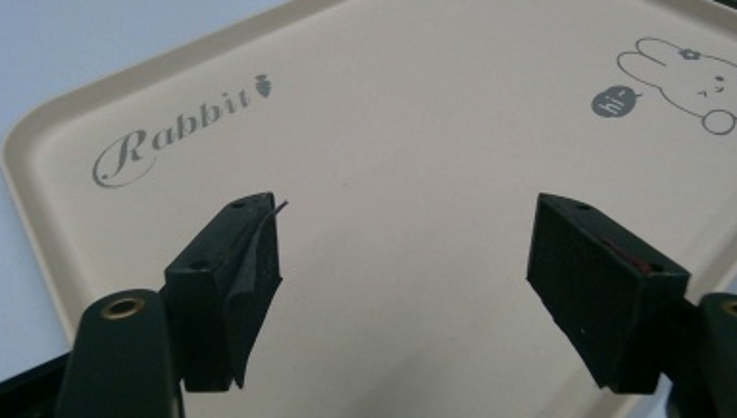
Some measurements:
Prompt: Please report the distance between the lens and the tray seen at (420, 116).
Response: The camera is 21.9 cm from the tray seen at (420, 116).

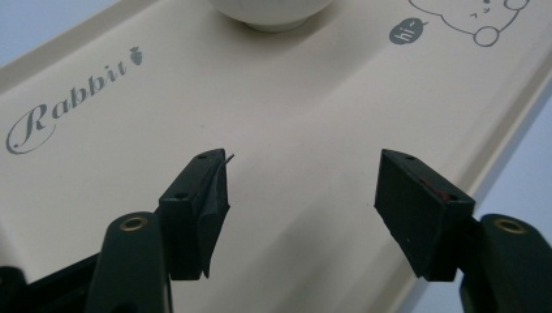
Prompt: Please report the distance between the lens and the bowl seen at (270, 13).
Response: The camera is 16.8 cm from the bowl seen at (270, 13).

